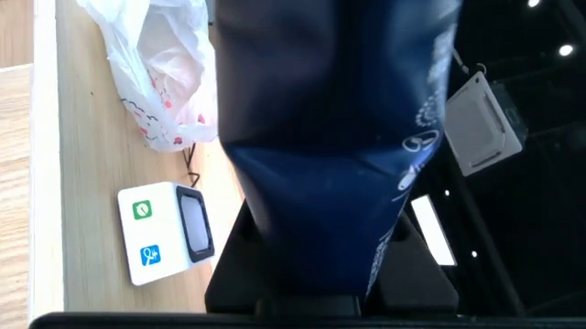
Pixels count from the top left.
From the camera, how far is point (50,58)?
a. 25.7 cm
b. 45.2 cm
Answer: a
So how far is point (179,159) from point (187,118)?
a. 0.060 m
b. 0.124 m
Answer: b
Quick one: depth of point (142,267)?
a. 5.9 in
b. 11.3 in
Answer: b
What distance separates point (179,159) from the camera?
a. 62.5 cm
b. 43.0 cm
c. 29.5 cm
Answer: a
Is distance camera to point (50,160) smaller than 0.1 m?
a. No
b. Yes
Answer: a
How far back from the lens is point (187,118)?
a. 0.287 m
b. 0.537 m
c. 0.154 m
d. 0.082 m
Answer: b
